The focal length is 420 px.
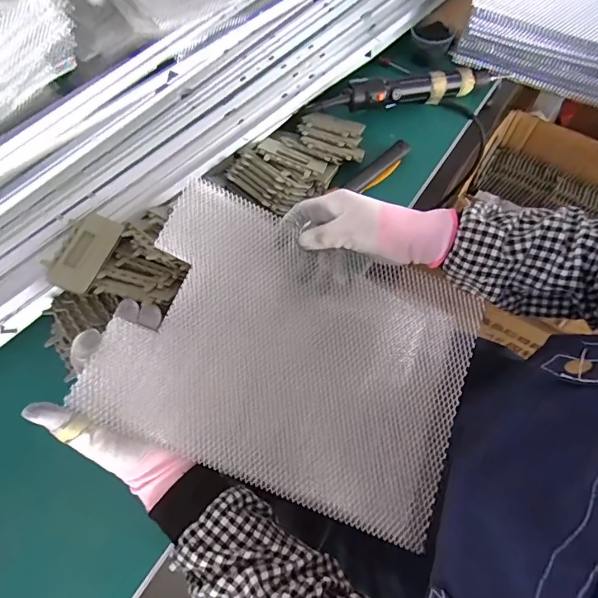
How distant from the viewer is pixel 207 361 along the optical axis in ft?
1.338

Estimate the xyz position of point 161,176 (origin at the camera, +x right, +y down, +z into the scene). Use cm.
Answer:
(-16.5, -14.7, 50.5)

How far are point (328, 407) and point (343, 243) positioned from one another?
0.163 m

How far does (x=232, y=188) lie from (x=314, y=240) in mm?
146

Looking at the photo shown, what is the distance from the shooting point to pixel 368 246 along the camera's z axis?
0.421m

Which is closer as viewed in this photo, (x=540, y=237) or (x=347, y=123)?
(x=540, y=237)

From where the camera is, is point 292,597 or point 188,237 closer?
point 292,597

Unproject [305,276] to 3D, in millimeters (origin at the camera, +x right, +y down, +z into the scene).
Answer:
(7, -23, 446)

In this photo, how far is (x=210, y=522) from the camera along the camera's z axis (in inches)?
13.87

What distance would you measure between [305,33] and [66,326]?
492mm

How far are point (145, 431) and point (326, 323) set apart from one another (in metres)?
0.197

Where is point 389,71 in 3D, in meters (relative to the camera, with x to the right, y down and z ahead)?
(0.141, -0.356, 0.658)

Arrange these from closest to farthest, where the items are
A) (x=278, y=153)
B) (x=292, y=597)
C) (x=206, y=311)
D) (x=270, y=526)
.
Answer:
(x=292, y=597) < (x=270, y=526) < (x=206, y=311) < (x=278, y=153)

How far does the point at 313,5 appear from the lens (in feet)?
1.970

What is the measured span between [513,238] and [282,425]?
28.3cm

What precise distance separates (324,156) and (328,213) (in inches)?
5.88

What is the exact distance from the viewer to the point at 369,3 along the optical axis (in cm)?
60.3

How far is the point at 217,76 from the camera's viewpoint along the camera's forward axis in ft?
1.784

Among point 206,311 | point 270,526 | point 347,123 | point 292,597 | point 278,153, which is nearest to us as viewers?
point 292,597

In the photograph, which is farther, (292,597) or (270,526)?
(270,526)

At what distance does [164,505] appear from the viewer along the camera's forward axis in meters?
0.390

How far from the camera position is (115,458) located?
0.356 m

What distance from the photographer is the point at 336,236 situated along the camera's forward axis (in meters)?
0.423
